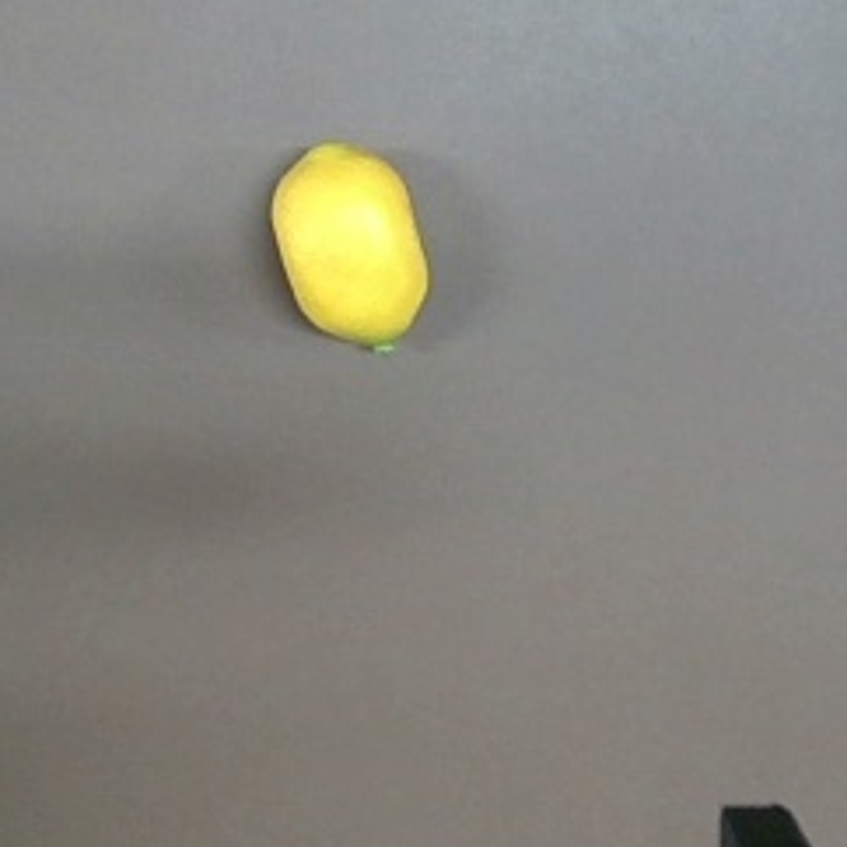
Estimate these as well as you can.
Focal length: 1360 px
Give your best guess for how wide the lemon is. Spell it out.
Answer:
six centimetres
